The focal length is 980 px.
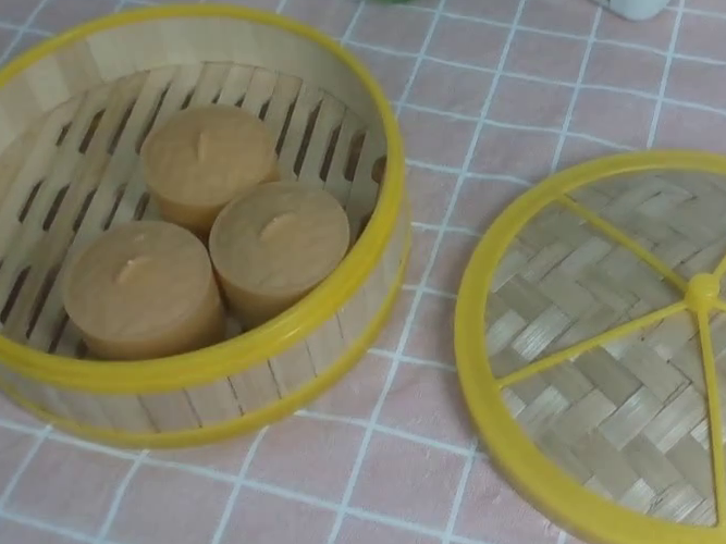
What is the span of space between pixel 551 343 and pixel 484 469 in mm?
67

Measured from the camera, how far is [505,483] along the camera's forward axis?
1.463ft

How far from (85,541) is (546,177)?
297mm

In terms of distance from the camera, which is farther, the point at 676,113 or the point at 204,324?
the point at 676,113

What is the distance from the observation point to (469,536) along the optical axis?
43.5 cm

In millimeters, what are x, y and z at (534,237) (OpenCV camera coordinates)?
(87, -17, 494)

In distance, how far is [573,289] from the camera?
471 millimetres

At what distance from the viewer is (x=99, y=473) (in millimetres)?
474

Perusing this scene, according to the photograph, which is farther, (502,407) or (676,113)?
(676,113)

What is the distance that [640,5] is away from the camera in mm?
589

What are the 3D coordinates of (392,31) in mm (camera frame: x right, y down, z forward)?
(19, -150, 618)

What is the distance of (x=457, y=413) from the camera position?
18.44 inches

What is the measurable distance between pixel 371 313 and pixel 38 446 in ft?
0.561

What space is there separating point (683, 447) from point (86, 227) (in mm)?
304

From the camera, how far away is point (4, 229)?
50.8 centimetres

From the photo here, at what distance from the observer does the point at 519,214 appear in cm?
50.6

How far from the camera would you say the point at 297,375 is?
45.8cm

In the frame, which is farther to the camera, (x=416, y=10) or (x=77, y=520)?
(x=416, y=10)

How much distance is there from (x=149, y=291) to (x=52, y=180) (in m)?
0.127

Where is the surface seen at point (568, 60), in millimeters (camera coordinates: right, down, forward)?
(123, -127, 587)
